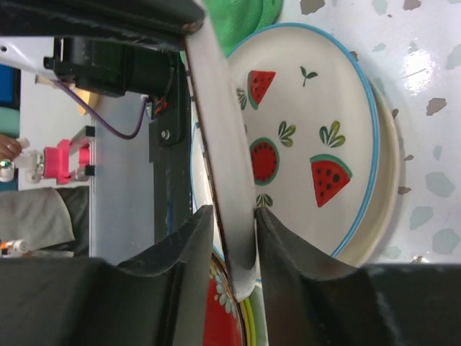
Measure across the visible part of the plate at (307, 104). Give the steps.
Actual span ≈ 16.8 cm
Edge pixels: (290, 24), (336, 254)
Span in pixels = √((336 − 290)² + (254 − 24)²) = 235 px
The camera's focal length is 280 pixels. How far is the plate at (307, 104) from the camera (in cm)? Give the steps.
Distance = focal length × actual span / span in pixels = 280 × 16.8 / 235 = 20.0 cm
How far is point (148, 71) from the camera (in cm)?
36.8
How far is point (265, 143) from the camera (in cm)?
24.2
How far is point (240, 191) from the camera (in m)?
0.116
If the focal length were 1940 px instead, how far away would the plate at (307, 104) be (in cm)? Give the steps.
Distance = focal length × actual span / span in pixels = 1940 × 16.8 / 235 = 138.7 cm
